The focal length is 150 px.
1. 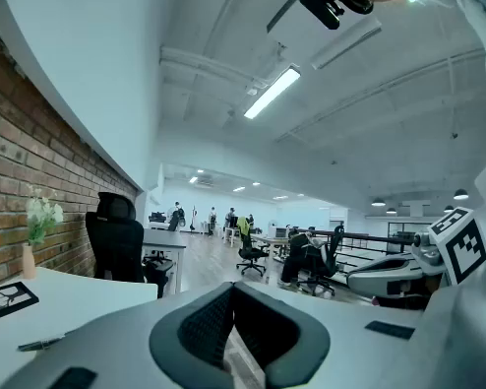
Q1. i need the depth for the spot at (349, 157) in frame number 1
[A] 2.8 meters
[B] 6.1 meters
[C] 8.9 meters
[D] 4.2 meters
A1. D

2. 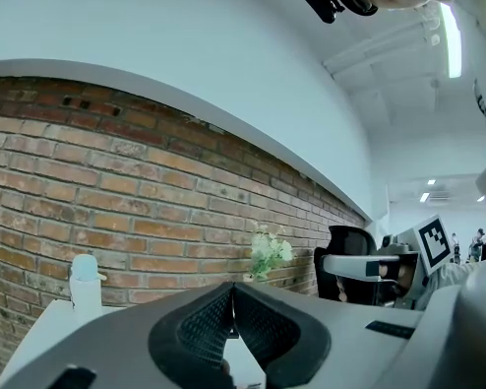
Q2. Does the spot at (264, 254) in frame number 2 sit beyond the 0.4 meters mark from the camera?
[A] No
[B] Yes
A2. B

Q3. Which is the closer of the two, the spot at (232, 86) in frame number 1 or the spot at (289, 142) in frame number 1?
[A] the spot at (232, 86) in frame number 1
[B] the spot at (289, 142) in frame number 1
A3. A

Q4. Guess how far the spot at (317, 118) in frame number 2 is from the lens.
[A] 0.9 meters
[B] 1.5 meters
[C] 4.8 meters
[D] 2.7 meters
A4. A

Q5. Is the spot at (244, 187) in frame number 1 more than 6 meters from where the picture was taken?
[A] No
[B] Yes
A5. A

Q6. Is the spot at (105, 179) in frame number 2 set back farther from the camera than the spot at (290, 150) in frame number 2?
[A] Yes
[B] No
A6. B

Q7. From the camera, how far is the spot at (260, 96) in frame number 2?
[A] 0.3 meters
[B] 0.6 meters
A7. B

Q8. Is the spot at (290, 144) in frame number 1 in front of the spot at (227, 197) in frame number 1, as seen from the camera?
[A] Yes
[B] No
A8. A

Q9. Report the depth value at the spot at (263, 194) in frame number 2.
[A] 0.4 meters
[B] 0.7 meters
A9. B

